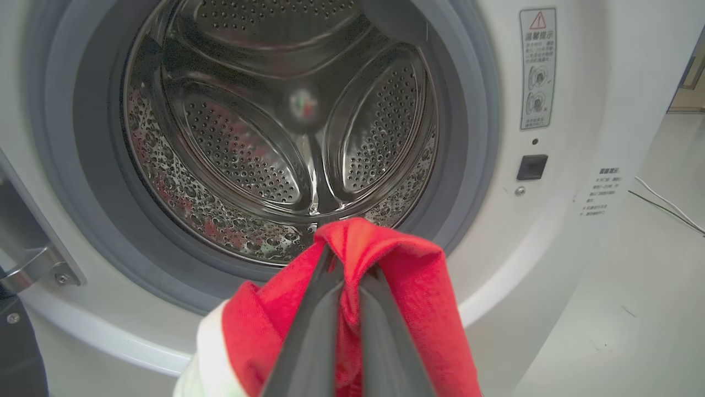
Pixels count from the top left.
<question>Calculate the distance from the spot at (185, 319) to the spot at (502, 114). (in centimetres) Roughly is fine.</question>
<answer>34cm</answer>
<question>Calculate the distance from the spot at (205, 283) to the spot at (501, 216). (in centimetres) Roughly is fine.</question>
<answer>29cm</answer>
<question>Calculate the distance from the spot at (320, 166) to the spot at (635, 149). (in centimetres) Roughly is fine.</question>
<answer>49cm</answer>
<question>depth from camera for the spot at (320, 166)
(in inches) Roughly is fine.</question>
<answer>23in</answer>
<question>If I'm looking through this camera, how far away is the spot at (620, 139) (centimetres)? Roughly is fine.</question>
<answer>19cm</answer>
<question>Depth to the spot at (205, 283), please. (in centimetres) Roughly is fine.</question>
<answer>26cm</answer>
